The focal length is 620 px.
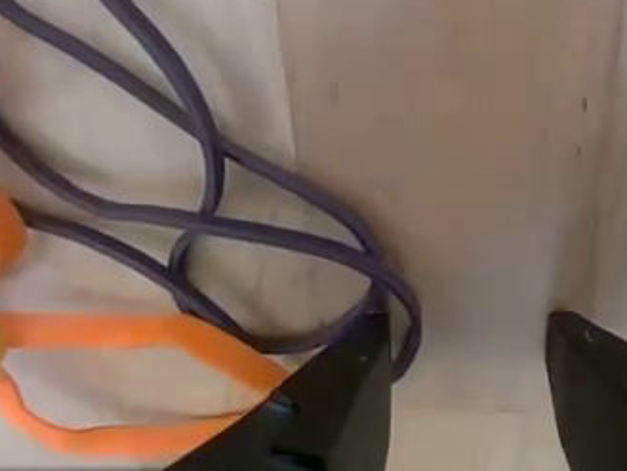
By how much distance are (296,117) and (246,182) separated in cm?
1.4

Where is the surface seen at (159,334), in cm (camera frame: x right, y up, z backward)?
(-2.6, -1.7, -11.3)

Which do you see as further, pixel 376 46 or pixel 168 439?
pixel 168 439

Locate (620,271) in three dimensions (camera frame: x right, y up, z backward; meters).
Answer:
(0.048, -0.006, -0.091)

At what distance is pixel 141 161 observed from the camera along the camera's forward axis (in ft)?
0.35

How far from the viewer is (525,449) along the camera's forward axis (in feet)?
0.37

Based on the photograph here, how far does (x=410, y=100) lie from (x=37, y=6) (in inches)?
2.24

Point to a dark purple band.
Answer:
[271, 243]

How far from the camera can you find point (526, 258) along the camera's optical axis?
0.10 m

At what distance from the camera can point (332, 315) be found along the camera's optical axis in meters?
0.11

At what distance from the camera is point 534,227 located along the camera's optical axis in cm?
9.2

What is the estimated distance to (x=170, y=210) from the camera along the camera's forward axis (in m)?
0.10

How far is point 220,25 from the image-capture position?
0.300 ft

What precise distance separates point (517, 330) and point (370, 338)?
2.7 cm

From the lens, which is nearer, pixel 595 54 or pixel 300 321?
pixel 595 54

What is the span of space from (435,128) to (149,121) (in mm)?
45

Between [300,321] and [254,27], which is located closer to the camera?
[254,27]

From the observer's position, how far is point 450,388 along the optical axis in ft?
0.36
